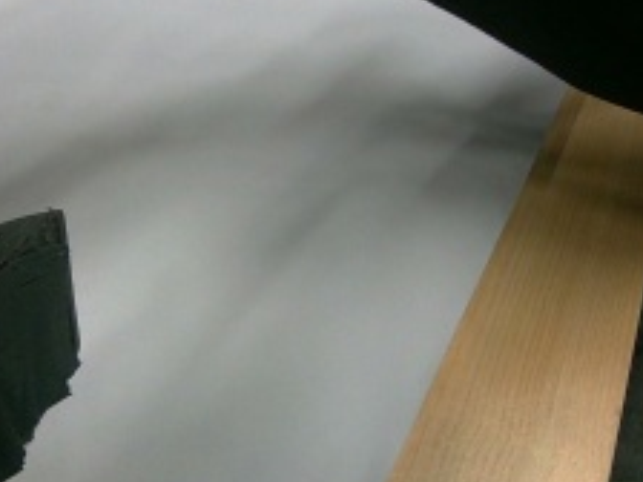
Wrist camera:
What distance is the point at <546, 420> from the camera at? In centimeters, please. 19.9 cm
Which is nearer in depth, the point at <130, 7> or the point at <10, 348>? the point at <10, 348>
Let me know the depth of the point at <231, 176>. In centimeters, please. 23.1 cm
